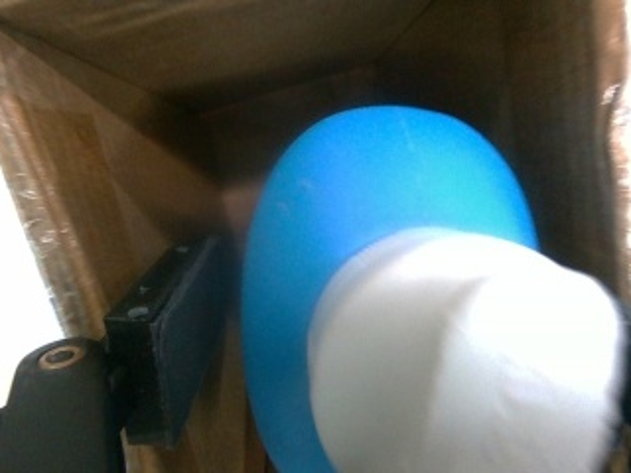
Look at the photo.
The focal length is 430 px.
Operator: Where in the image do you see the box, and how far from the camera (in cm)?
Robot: (89, 148), 8.9 centimetres
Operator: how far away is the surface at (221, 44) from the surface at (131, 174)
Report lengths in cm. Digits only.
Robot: 4.2
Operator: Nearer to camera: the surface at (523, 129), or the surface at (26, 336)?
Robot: surface at (523, 129)
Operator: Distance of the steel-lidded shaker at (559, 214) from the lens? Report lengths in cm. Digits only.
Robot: not in frame
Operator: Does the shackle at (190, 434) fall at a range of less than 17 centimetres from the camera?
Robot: no shackle in this image
